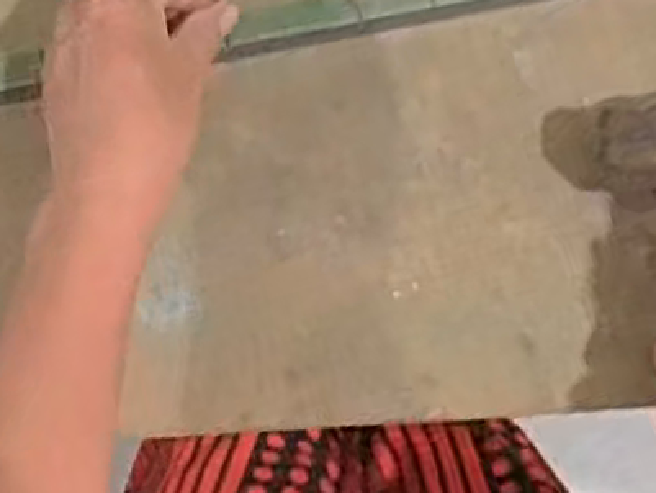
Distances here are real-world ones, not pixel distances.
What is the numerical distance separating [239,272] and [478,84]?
0.136m

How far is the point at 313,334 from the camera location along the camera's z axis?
1.476 ft

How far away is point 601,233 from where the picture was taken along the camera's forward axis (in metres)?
0.470

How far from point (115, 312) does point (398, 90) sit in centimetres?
17.9

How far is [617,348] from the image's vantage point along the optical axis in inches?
17.92

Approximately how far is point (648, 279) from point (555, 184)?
2.10 inches

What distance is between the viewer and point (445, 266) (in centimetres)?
46.5

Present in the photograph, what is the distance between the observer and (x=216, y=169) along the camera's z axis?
0.464 metres

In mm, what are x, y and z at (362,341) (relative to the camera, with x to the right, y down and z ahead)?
(13, 37, 452)

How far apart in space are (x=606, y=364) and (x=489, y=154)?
98mm

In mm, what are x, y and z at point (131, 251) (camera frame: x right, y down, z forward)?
(-68, 1, 375)

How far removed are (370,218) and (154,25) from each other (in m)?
0.127

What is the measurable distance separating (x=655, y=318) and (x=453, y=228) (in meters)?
0.087

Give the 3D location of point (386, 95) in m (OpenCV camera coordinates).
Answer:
(0.026, -0.067, 0.482)

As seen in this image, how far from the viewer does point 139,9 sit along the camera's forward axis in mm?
401

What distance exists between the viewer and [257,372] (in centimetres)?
44.0

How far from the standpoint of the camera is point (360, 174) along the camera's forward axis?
0.473 m

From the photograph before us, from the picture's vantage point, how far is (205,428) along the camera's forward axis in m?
0.429
